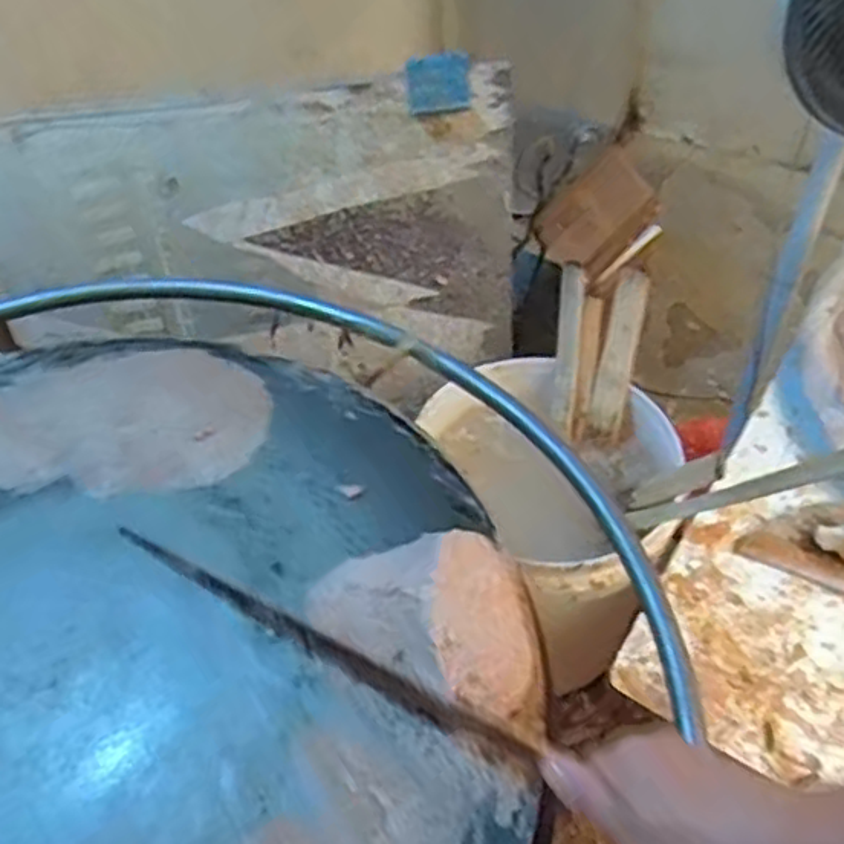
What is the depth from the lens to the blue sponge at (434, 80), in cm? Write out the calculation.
Edge pixels: (405, 83), (470, 83)
Real span across the line of sight ≈ 7.0 cm
Apparent span = 470 - 405 = 65 px
Focal length ≈ 860 px
Distance from the camera = focal length * real span / apparent span = 860 * 7.0 / 65 = 92.6 cm
